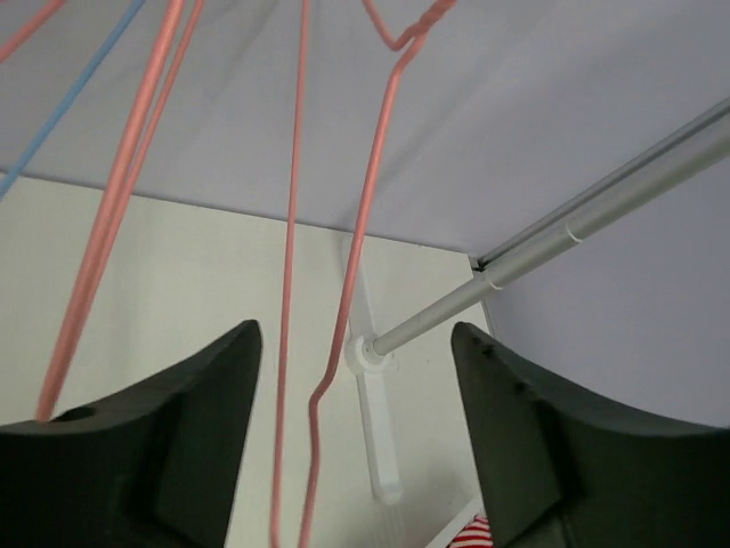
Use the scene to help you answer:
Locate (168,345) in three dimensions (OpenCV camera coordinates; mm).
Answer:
(-221, 75, 492)

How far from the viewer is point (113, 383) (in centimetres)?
44.7

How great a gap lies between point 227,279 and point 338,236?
0.662ft

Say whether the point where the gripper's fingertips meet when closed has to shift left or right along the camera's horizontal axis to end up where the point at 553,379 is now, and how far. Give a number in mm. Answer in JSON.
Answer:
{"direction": "right", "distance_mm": 42}

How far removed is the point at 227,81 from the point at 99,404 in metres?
0.411

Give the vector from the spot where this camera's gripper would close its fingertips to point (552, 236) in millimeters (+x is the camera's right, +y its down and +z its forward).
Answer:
(157, -54, 219)

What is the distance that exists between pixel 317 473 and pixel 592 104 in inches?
21.68

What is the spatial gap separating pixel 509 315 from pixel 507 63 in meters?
0.521

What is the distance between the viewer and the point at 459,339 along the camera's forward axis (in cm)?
14.4

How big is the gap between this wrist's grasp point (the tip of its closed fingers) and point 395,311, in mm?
555

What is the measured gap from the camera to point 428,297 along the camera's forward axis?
29.75 inches

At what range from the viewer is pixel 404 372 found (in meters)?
0.653

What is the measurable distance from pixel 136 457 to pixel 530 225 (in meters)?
0.823

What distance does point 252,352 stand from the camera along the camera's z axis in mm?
134

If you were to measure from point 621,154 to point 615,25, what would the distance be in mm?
255

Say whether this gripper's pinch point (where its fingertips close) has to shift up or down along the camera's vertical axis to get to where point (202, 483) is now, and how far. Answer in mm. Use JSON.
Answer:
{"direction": "down", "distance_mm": 24}

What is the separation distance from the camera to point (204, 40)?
15.01 inches

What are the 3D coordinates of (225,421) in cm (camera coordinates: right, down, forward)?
(-3.5, 3.5, 10.8)

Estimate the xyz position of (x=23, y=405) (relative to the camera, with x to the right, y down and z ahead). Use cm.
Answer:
(-31.3, 11.6, 40.1)

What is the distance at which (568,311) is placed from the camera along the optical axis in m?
0.761

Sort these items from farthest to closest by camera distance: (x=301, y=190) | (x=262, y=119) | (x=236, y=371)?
(x=301, y=190), (x=262, y=119), (x=236, y=371)

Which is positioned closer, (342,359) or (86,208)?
(86,208)

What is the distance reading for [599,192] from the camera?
2.328 feet

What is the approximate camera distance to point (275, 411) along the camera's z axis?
52.3 centimetres

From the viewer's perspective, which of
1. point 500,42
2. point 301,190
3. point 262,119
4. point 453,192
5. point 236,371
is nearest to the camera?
point 236,371

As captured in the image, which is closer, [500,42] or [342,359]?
[500,42]

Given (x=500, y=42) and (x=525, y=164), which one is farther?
(x=525, y=164)
